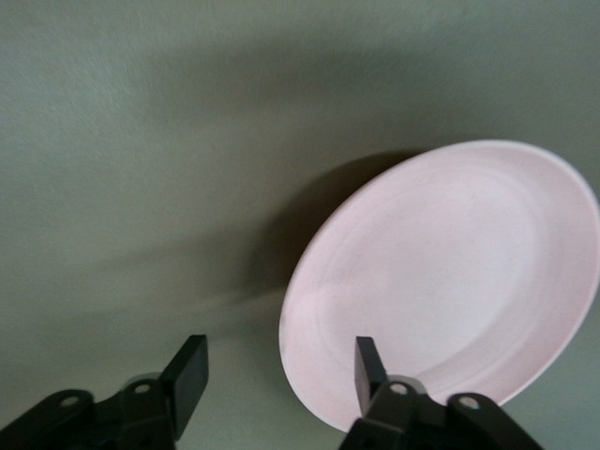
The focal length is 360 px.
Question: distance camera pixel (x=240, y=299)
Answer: That's 200 millimetres.

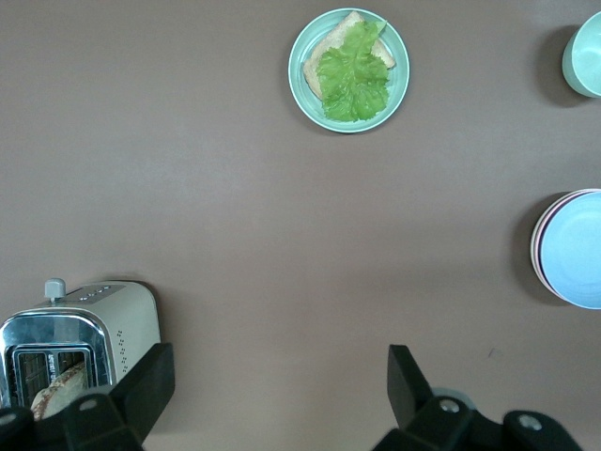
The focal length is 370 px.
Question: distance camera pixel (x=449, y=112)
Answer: That's 620 millimetres.

